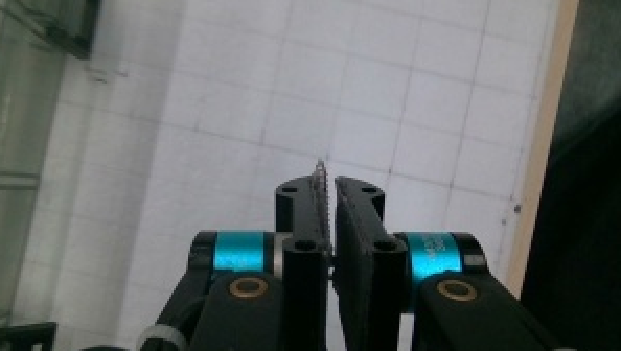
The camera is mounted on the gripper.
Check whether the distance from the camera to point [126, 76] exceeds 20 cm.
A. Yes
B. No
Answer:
B
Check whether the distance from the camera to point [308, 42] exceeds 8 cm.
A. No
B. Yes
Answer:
B
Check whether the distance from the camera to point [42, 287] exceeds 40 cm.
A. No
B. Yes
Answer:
A
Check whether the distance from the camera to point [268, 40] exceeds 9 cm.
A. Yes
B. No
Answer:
A
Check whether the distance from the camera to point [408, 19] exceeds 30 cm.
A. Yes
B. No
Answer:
B
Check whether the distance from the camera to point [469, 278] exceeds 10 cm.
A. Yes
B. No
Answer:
B
